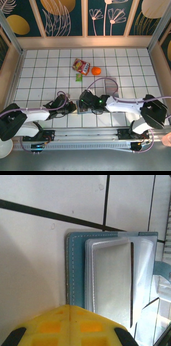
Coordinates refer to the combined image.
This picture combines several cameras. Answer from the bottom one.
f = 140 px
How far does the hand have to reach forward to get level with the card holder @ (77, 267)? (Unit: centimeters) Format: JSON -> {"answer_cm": 1.4}
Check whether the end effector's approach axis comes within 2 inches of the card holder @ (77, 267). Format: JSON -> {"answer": true}
